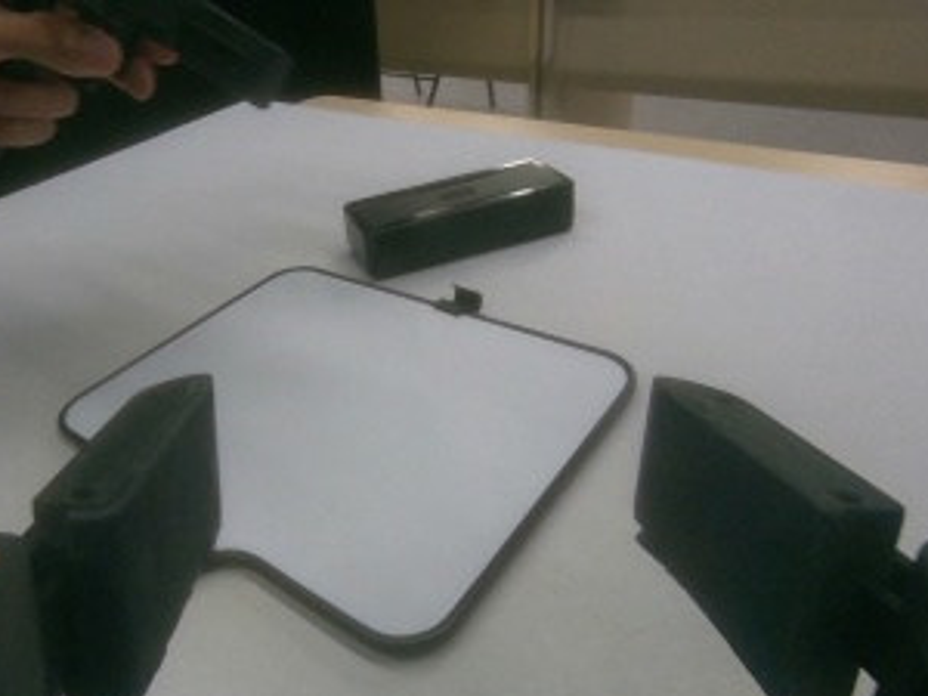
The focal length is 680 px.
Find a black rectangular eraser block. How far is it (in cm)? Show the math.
Pixel: (459, 218)
Edges: (352, 244), (574, 188)
Size in pixels = √((574 - 352)² + (244 - 188)²) = 229 px
Physical size ≈ 12.9 cm
Depth = focal length × physical size / size in pixels = 680 × 12.9 / 229 = 38.3 cm
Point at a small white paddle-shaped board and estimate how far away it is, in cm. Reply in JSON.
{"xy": [363, 425], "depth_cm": 26.7}
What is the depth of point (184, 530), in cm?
8.3
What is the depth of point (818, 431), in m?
0.245
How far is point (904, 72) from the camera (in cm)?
101.0
